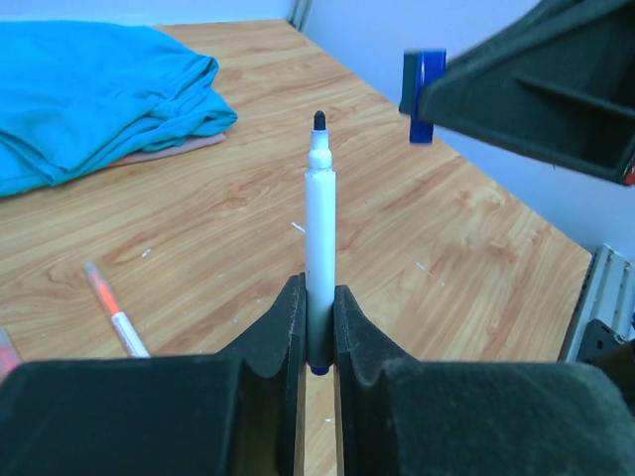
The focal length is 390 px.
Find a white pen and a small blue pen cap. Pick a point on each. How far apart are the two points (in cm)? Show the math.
White pen: pixel (320, 180), depth ~ 10.7 cm
Small blue pen cap: pixel (424, 66), depth ~ 13.3 cm
Difference in the image plane ~ 5.6 cm
Depth difference = 13.3 - 10.7 = 2.6 cm
Straight-line distance = sqrt(difference in the image plane**2 + depth difference**2) = sqrt(5.6**2 + 2.6**2) = 6.2 cm
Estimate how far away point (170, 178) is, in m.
0.397
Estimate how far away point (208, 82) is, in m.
0.463
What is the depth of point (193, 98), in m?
0.445
